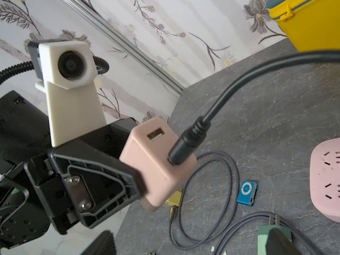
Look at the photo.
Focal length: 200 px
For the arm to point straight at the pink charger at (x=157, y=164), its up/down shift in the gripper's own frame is 1.7 cm up.
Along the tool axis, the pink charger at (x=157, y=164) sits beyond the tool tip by 3.4 cm.
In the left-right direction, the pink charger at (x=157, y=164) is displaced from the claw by 1.8 cm to the left.
